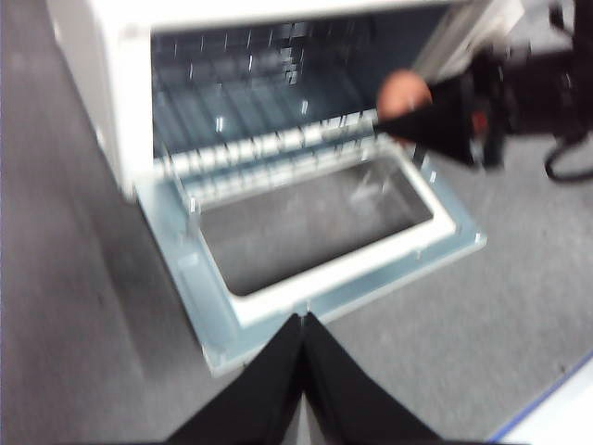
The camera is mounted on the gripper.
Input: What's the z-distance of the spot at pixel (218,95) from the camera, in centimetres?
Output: 44.4 centimetres
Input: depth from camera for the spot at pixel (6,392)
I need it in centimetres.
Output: 28.6 centimetres
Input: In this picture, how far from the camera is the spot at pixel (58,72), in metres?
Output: 0.423 metres
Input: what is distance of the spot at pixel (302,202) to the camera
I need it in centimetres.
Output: 43.6 centimetres
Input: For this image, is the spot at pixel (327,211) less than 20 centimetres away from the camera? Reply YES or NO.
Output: NO
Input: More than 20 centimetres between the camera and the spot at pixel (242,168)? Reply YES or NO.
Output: YES
